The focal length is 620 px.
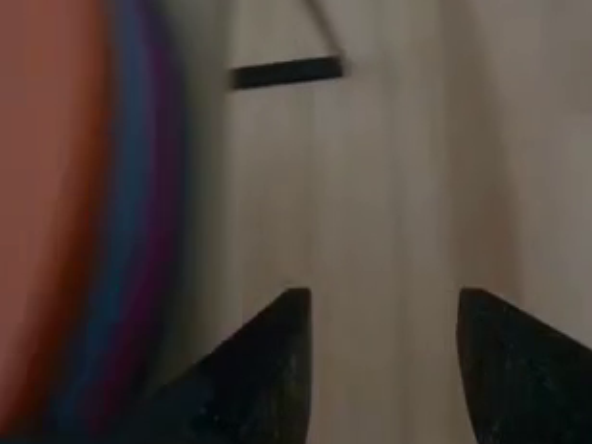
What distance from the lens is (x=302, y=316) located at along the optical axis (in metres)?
0.093

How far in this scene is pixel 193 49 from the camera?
321 mm

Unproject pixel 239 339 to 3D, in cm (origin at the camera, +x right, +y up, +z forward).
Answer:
(-0.8, -1.6, 8.5)

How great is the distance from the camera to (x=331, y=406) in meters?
0.263

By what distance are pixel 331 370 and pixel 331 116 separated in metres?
0.115

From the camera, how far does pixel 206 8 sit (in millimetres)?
324

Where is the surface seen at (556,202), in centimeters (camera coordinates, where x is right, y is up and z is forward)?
(10.9, 0.8, 25.3)

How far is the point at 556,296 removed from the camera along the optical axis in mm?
246

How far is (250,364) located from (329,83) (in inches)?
9.27

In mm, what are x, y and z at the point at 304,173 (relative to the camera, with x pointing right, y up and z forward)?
(4, 22, 289)

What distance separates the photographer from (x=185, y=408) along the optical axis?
0.218 feet

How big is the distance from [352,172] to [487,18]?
9.4 cm

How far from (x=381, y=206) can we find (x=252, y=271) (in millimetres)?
66

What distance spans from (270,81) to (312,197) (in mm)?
63

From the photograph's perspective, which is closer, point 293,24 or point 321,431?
point 321,431

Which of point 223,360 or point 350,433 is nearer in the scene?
point 223,360

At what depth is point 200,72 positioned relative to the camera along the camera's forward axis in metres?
0.317

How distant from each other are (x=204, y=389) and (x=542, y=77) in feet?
0.797

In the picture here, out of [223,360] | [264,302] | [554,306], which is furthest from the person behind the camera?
[264,302]

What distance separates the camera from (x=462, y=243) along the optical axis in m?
0.261

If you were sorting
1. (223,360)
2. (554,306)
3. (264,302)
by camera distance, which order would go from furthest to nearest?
(264,302) → (554,306) → (223,360)

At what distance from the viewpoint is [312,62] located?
300mm
